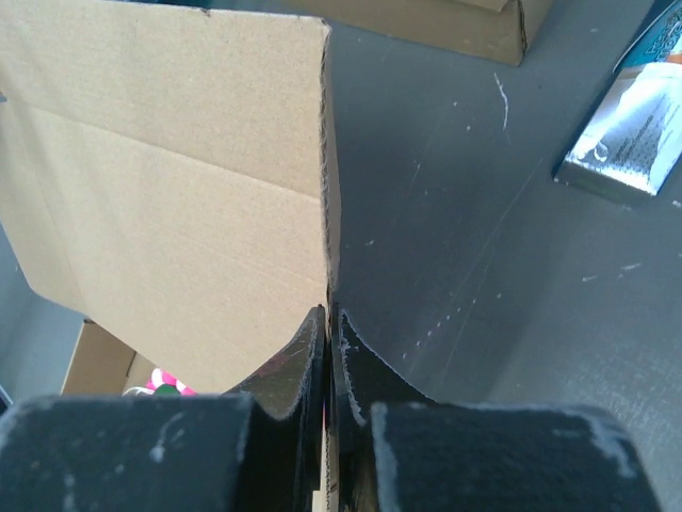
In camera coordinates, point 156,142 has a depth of 184 millimeters.
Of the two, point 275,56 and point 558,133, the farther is point 558,133.
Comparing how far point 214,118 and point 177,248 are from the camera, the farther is point 177,248.
